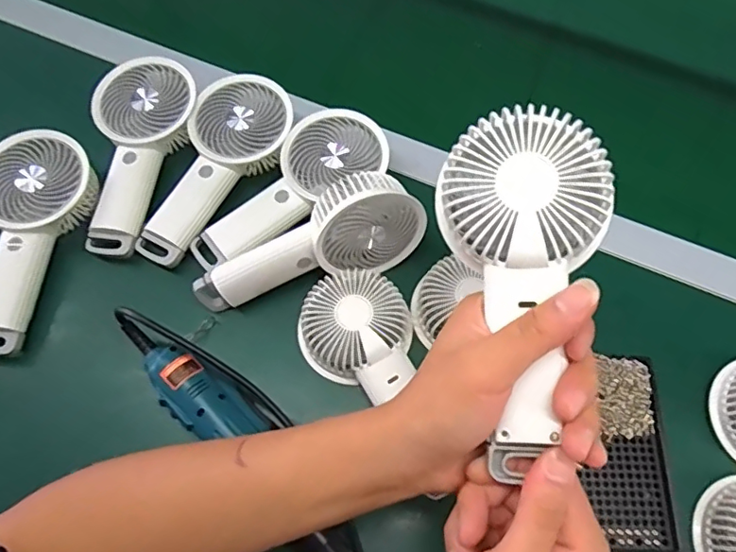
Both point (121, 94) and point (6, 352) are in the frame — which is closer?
point (6, 352)

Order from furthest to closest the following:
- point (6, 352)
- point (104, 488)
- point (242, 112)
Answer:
1. point (242, 112)
2. point (6, 352)
3. point (104, 488)

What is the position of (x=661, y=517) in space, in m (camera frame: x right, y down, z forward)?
(0.205, 0.168, 0.373)

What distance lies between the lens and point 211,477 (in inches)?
11.58

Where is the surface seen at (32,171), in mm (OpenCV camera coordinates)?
(-276, -86, 466)

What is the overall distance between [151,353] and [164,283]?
8.0cm

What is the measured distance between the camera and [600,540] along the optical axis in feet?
0.817

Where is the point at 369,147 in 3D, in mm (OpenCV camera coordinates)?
(2, -110, 471)

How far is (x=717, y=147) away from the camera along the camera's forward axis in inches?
35.49

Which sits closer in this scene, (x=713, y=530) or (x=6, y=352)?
(x=713, y=530)

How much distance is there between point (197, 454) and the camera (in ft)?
1.018

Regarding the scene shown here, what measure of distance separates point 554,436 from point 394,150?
11.68 inches

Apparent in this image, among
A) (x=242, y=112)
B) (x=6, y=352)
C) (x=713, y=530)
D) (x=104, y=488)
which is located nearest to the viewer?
(x=104, y=488)

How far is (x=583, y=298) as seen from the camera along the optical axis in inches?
9.23

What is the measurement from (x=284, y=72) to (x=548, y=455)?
5.316ft

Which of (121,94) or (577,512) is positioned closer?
(577,512)

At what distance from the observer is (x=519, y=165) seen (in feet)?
0.833

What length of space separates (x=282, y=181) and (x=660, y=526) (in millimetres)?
387

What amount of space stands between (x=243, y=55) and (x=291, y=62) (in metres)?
0.157

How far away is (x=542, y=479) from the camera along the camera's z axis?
0.248m

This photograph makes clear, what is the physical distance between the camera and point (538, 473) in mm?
251

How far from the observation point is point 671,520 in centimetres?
37.2

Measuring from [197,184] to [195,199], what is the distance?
1.3 cm
